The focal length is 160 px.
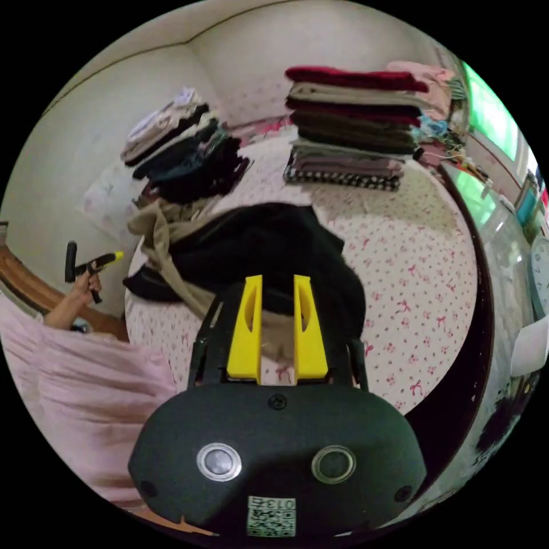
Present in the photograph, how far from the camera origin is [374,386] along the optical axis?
0.222 meters

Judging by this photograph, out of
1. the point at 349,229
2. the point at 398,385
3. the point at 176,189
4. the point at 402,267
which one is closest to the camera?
the point at 398,385

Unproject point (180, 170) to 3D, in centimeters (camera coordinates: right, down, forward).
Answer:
(-41.0, -46.8, 53.1)

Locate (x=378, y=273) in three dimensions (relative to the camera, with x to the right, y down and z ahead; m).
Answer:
(0.228, -0.012, 0.314)

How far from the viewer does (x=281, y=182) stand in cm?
55.6

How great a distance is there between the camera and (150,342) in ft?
1.299

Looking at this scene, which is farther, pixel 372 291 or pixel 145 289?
pixel 145 289

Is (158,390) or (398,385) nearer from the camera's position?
(398,385)

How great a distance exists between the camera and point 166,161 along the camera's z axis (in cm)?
47.9

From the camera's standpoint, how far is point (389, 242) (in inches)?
13.25

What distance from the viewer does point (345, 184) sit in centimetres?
46.2

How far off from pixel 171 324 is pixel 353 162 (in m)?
0.745

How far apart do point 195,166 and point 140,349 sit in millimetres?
727

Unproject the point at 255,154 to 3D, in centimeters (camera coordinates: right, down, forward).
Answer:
(-11.9, -72.4, 77.6)

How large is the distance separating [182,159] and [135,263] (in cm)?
54.5

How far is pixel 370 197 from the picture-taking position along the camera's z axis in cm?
41.7

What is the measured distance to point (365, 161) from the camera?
0.376 m

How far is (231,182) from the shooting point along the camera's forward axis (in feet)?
1.997

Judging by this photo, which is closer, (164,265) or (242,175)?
(164,265)

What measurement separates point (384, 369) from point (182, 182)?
3.087 feet

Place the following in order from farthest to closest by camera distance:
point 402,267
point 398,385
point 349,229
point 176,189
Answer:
point 176,189, point 349,229, point 402,267, point 398,385

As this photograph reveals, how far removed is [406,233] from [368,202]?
0.150m

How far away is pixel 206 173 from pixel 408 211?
75.6 cm
